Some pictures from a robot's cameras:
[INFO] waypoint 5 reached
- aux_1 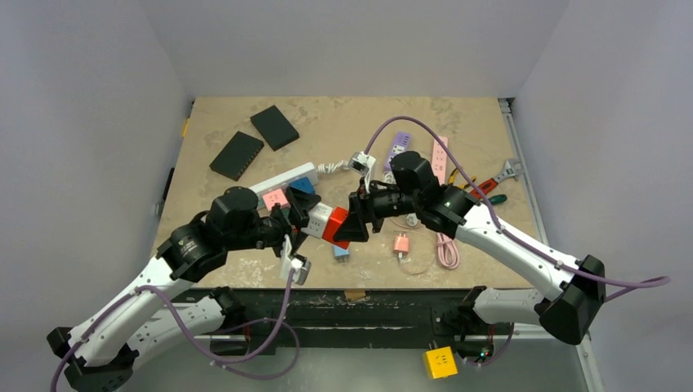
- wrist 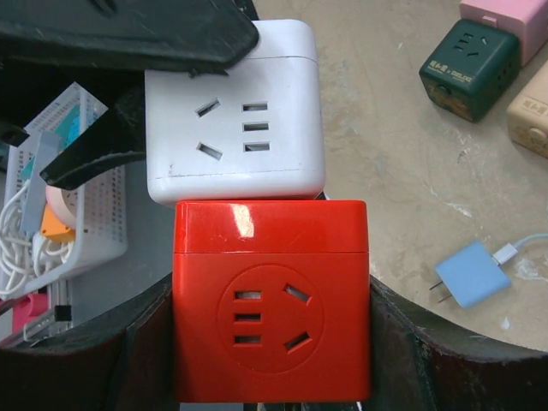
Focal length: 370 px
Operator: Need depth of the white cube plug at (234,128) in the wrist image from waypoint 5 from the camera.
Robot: 11.3 cm
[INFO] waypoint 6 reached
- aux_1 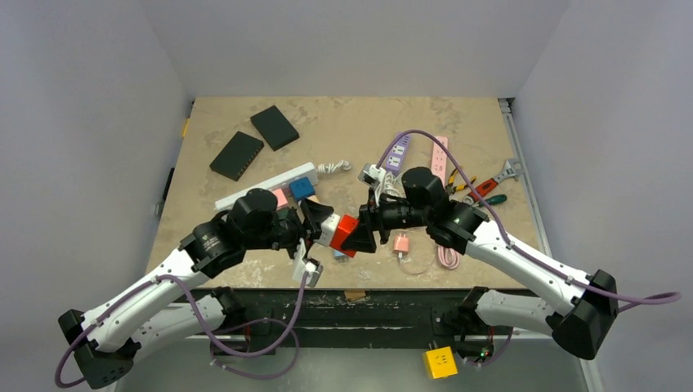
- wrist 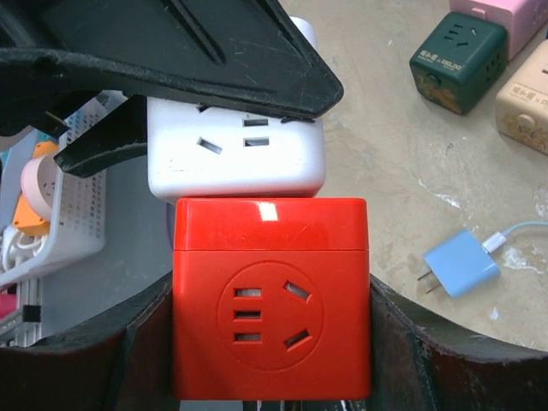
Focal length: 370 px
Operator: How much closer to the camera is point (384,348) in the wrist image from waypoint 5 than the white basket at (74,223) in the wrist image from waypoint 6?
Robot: 44.7 cm
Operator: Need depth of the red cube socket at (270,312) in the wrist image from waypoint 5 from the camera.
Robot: 10.5 cm
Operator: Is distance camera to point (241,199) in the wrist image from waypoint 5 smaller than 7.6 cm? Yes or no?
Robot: No
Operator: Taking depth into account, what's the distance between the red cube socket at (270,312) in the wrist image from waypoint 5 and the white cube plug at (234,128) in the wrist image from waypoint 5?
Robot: 5.5 cm
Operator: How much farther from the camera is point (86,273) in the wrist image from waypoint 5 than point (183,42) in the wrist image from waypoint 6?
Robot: 57.4 cm
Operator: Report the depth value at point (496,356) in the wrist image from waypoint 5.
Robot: 5.1 cm
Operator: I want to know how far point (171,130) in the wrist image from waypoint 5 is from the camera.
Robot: 11.4 cm
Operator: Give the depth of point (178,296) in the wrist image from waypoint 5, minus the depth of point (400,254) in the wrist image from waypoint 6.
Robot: -23.6 cm
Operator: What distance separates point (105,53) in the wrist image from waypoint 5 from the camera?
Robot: 9.4 cm
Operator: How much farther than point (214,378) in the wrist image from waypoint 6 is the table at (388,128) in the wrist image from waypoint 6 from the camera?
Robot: 28.0 cm
